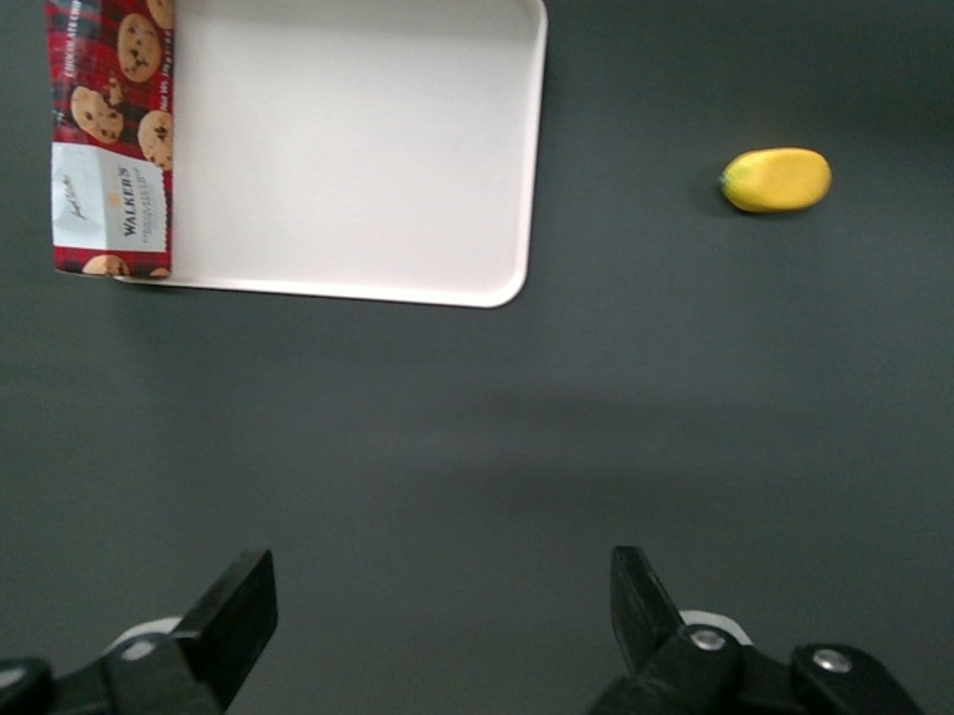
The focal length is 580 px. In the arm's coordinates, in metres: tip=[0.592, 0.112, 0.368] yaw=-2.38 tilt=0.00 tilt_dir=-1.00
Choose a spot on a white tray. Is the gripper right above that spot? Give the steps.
White tray: at (358, 151)
Where the gripper would land: (465, 357)
Error right in the picture ≈ -0.090 m
Error up in the picture ≈ 0.181 m
Picture right, in the arm's axes = (cos(yaw), sin(yaw)) = (cos(-2.38), sin(-2.38)) = (-0.724, -0.690)
Picture up, in the arm's axes = (-sin(yaw), cos(yaw)) = (0.690, -0.724)
Move = error right × picture right + error up × picture up = -0.090 × (-0.724, -0.690) + 0.181 × (0.690, -0.724) = (0.190, -0.069) m
Target = tip + move = (0.592, 0.112) + (0.190, -0.069) = (0.782, 0.043) m
Length of the move = √(0.190² + (-0.069)²) = 0.202 m
Lined up (within 0.02 m)? 0.202 ≥ 0.02, so no
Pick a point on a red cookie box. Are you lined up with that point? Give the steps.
Red cookie box: at (111, 140)
Where the gripper would land: (465, 357)
Error right in the picture ≈ -0.263 m
Error up in the picture ≈ 0.178 m
Picture right, in the arm's axes = (cos(yaw), sin(yaw)) = (cos(-2.38), sin(-2.38)) = (-0.724, -0.690)
Picture up, in the arm's axes = (-sin(yaw), cos(yaw)) = (0.690, -0.724)
Move = error right × picture right + error up × picture up = -0.263 × (-0.724, -0.690) + 0.178 × (0.690, -0.724) = (0.313, 0.053) m
Target = tip + move = (0.592, 0.112) + (0.313, 0.053) = (0.905, 0.165) m
Length of the move = √(0.313² + 0.053²) = 0.317 m
Lined up (within 0.02 m)? 0.317 ≥ 0.02, so no
